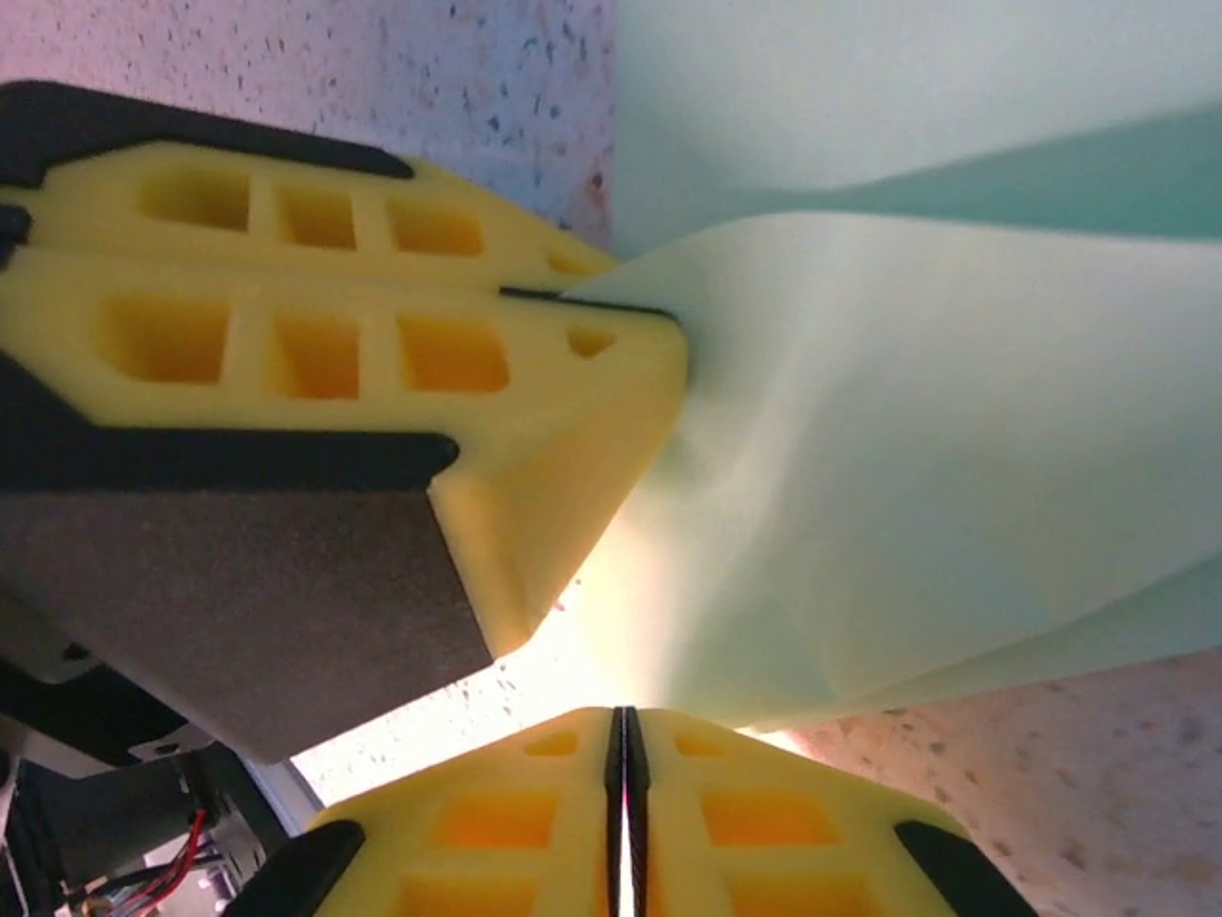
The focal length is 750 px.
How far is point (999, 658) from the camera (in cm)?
7.4
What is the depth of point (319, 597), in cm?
6.2
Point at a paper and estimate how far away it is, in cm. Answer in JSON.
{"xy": [944, 449], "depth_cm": 7.3}
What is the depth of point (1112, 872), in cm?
7.1
